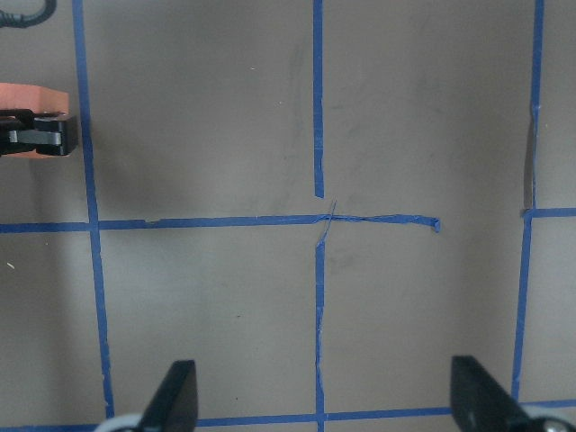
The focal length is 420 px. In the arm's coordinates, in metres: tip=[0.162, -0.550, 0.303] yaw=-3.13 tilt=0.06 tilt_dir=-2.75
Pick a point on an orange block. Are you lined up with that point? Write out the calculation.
Orange block: pixel (16, 96)
Going straight down, the gripper lands at: (287, 247)
Gap right in the picture ≈ -0.240 m
Gap up in the picture ≈ 0.152 m
Picture right, in the arm's axes = (cos(yaw), sin(yaw)) = (cos(-3.13), sin(-3.13)) = (-1.000, -0.012)
Picture up, in the arm's axes = (-sin(yaw), cos(yaw)) = (0.012, -1.000)
Move = gap right * picture right + gap up * picture up = -0.240 * (-1.000, -0.012) + 0.152 * (0.012, -1.000) = (0.242, -0.149) m
Target = tip + move = (0.162, -0.550) + (0.242, -0.149) = (0.404, -0.699) m
Length of the move = sqrt(0.242^2 + (-0.149)^2) = 0.284 m
Lined up (within 0.02 m)? 0.284 >= 0.02, so no
